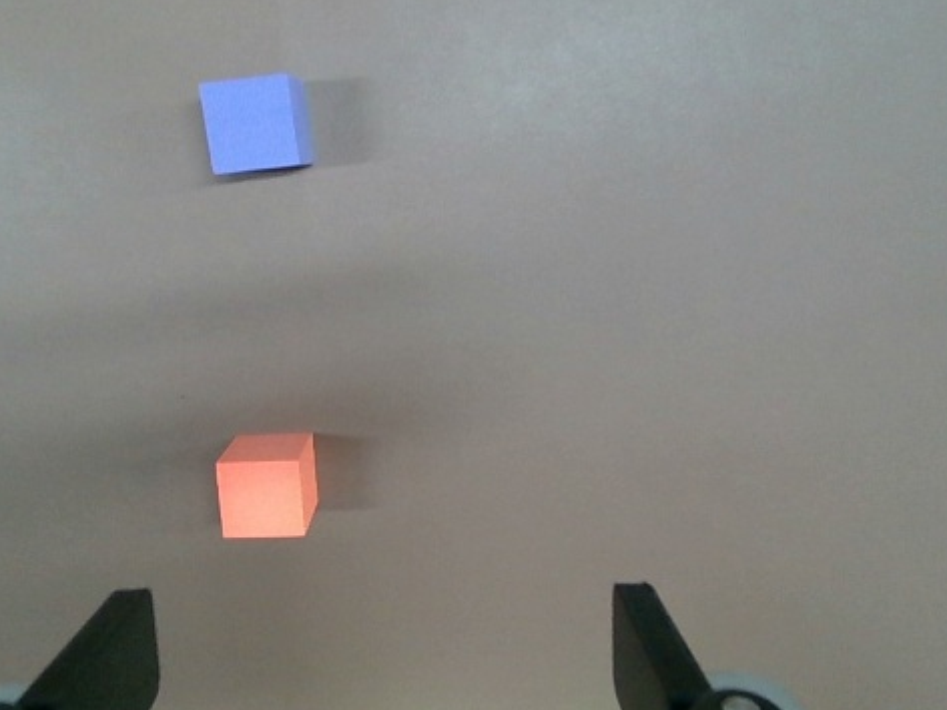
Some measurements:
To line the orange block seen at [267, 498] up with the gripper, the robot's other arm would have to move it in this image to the right.
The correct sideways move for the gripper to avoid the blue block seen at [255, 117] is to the right.
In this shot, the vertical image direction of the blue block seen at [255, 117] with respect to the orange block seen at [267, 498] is up.
